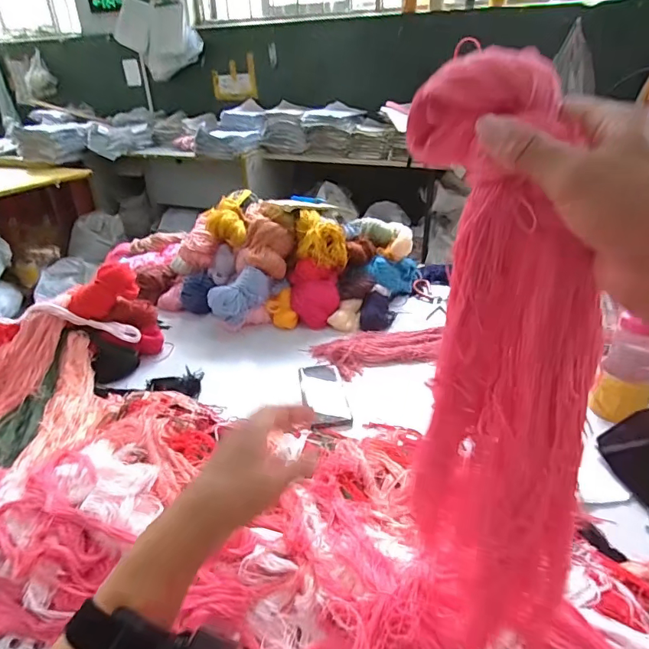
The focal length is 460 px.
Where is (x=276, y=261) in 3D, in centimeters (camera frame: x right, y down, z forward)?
(-10.5, -13.8, 101.3)

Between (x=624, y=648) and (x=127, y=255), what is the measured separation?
1282 mm

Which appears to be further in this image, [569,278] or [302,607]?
[302,607]

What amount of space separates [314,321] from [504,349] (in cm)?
73.8

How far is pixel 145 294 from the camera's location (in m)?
1.124

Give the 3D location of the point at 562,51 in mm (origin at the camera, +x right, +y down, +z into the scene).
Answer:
(1201, -1374, 2328)

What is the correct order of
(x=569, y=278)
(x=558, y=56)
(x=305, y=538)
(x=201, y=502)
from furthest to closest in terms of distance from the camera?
(x=558, y=56) → (x=305, y=538) → (x=201, y=502) → (x=569, y=278)

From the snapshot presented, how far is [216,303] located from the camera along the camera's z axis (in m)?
0.996

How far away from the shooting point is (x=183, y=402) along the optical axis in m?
0.759

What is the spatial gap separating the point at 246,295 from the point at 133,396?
31.5 cm

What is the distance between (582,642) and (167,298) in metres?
1.026

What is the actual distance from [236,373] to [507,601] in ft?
2.036

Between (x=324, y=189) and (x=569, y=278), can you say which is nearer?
(x=569, y=278)

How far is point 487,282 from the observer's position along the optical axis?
288mm

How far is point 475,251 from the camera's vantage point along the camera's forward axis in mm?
279

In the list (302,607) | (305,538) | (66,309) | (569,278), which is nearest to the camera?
(569,278)

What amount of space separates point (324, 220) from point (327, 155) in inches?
69.69

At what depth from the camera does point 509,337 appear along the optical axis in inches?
12.04

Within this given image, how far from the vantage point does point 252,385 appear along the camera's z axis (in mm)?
858

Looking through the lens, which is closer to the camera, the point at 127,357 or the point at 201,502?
the point at 201,502

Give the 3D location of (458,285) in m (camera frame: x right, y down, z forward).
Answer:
(0.085, -0.025, 0.293)

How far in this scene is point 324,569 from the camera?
0.493 meters

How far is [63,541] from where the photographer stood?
51.1 centimetres
